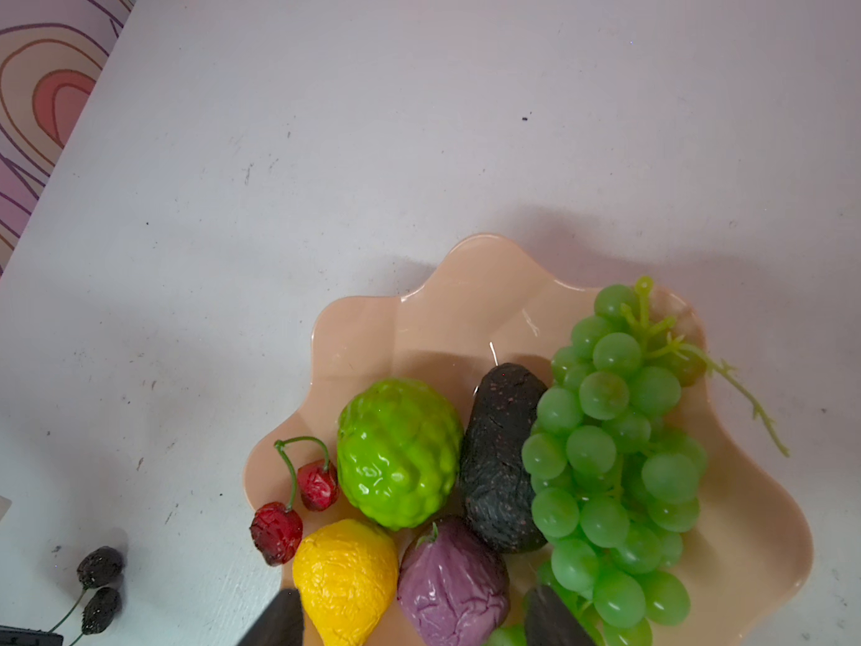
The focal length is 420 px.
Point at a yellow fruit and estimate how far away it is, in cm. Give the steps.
Location: (345, 582)
Edge pixels: (296, 553), (385, 612)
Apparent size = √((385 - 296)² + (612 - 553)²) = 107 px
Physical size ≈ 5.0 cm
Distance from the camera = focal length · physical size / apparent size = 420 · 5.0 / 107 = 19.6 cm
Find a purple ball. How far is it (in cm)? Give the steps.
Location: (451, 588)
Edge pixels: (414, 627), (490, 550)
Apparent size = √((490 - 414)² + (627 - 550)²) = 108 px
Physical size ≈ 4.9 cm
Distance from the camera = focal length · physical size / apparent size = 420 · 4.9 / 108 = 19.1 cm
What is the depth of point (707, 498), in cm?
18.5
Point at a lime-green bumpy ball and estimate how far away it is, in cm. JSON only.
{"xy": [396, 452], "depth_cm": 19.9}
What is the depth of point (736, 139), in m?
0.255
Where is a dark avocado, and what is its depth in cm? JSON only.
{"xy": [500, 452], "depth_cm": 20.2}
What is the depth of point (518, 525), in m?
0.194
